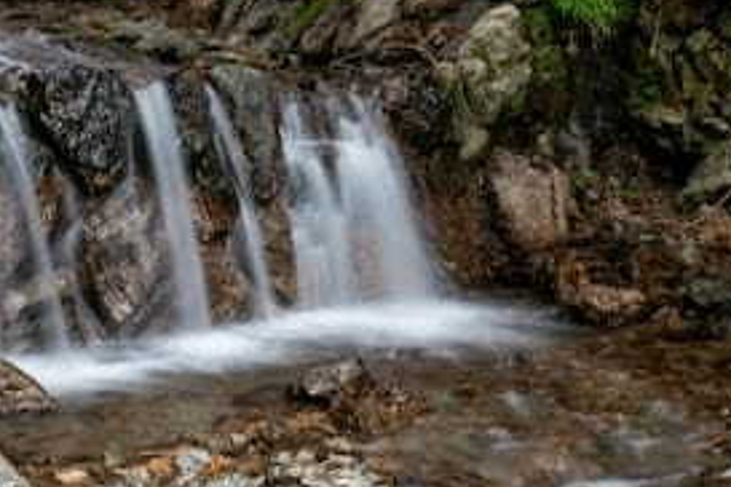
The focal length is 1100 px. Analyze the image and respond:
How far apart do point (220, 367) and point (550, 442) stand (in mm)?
2523

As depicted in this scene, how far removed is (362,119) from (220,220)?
6.00 feet

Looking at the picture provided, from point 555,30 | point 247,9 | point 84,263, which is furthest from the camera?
point 247,9

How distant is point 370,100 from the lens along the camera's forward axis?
1022 cm

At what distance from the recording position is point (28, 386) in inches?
272

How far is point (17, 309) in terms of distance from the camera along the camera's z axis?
8.10 m

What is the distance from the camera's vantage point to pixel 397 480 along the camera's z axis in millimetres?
5842

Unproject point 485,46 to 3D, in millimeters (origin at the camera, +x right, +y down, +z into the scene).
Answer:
(1116, -1831, 10231)

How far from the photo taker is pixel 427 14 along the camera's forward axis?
10.8m

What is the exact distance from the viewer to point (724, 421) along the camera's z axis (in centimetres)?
665

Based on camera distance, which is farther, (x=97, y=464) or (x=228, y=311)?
(x=228, y=311)

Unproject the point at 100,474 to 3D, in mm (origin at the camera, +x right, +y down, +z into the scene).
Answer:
(-1396, 1217, 5770)

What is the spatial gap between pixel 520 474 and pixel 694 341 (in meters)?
2.62

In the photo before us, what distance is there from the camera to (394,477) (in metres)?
5.88

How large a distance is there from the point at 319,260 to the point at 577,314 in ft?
7.39

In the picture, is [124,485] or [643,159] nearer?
[124,485]

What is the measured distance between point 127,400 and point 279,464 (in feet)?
5.19

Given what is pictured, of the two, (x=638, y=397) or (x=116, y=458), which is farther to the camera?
(x=638, y=397)

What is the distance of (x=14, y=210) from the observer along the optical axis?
8.32m

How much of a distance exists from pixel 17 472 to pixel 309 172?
15.9 feet

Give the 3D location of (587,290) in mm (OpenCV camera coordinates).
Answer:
(1793, 376, 8974)

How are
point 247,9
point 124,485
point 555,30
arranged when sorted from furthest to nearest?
point 247,9
point 555,30
point 124,485

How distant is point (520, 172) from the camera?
33.0 ft
